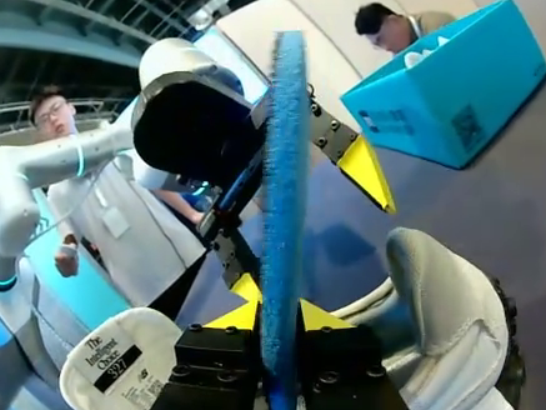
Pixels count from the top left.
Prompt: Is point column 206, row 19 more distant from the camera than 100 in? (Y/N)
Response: Y

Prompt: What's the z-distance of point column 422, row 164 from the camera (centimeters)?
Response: About 35.1 cm.

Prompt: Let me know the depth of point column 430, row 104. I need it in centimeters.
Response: Close to 24.5 cm.

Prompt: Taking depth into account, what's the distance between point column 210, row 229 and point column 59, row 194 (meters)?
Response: Looks like 0.896 m.

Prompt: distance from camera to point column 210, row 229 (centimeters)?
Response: Looks like 19.8 cm.

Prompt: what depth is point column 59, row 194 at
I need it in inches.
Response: It's roughly 28.4 in from the lens.

